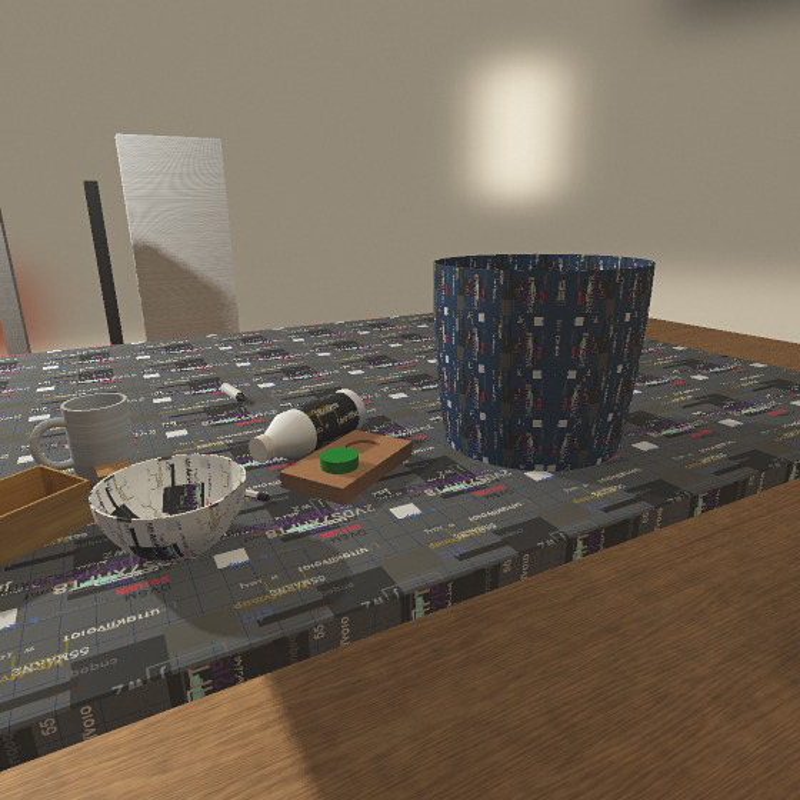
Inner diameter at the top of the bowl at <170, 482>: 12.5 cm
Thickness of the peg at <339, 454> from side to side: 4.2 cm
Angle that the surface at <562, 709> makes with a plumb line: 90 deg
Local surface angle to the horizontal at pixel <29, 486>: 90 deg
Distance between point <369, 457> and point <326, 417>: 8.8 cm
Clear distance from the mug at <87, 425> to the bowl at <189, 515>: 11.2 cm
